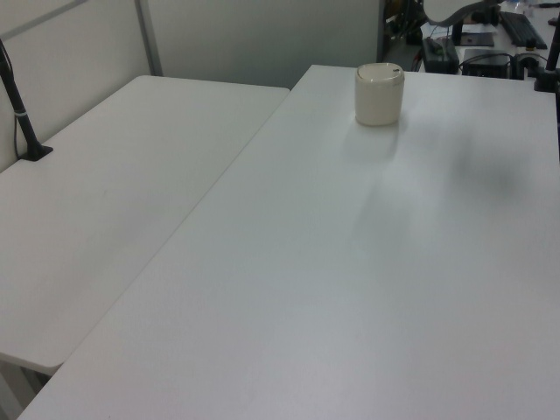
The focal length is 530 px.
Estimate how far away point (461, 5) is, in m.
1.06
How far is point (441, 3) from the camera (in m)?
1.08
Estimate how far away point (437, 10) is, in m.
1.09
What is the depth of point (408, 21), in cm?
131.0
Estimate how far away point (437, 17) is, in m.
1.10
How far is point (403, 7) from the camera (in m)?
1.27
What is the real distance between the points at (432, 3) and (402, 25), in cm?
23.8
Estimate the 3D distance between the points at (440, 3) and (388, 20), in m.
0.25
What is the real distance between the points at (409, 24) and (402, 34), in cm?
3.9
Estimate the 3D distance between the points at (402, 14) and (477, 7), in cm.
27.4
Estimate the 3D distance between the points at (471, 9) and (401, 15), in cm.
26.5
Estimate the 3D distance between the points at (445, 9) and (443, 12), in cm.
0.9
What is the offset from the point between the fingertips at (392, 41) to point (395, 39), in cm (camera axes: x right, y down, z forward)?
0.2, 0.3, -2.5
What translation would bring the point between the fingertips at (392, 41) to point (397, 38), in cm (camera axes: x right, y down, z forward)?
0.7, 0.1, -3.1
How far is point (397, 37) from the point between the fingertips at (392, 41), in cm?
3.6
